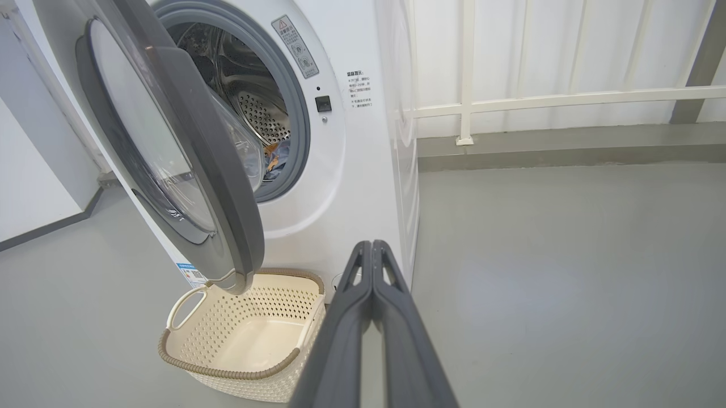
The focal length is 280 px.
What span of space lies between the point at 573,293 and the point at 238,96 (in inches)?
35.44

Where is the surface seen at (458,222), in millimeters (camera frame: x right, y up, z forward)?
(290, -60, 843)

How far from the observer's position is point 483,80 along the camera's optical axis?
1036 millimetres

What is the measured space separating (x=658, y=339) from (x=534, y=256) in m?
0.260

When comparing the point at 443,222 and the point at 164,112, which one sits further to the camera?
the point at 443,222

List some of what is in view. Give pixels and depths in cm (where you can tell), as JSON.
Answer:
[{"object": "grey rubber ring", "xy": [298, 113]}, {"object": "white railing", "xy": [510, 102], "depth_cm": 103.6}]

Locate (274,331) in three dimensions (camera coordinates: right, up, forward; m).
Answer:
(-0.195, -0.285, 0.616)

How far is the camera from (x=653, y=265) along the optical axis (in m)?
0.583

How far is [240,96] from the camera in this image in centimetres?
71.3

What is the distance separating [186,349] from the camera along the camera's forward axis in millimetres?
509

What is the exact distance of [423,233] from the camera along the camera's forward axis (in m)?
0.823

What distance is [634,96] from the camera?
939 millimetres

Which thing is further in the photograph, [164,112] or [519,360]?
[519,360]

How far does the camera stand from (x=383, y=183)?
426mm

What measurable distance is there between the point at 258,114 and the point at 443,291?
0.643 m

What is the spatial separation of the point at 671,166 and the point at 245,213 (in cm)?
135.5

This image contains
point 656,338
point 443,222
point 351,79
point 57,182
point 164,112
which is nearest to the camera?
point 164,112

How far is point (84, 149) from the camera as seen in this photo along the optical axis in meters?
1.415
